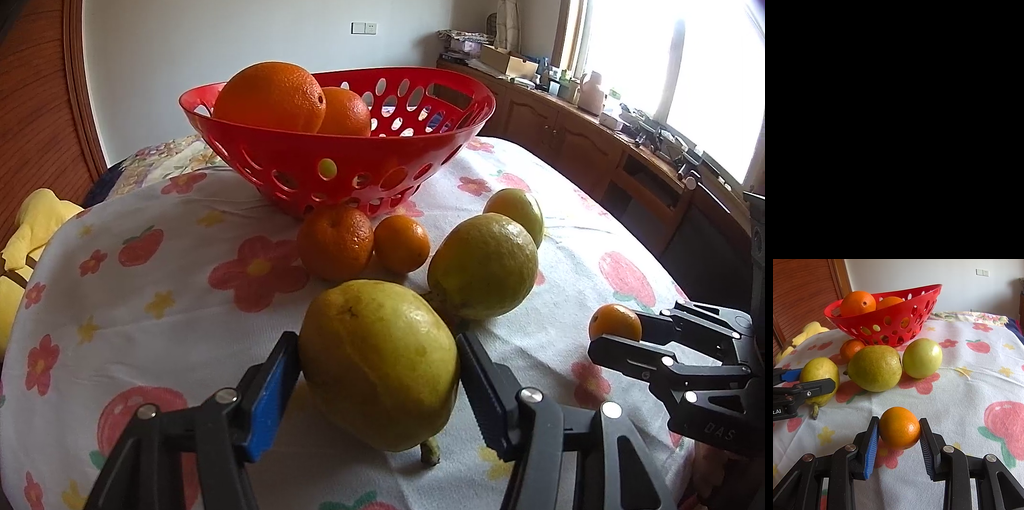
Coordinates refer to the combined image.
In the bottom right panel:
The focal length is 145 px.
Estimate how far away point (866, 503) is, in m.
0.09
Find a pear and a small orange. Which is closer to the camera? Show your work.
Pear: at (818, 371), depth ~ 15.9 cm
Small orange: at (899, 427), depth ~ 9.9 cm
Comparison: 9.9 < 15.9
Answer: small orange
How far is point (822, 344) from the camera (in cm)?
37.0
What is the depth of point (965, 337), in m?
0.26
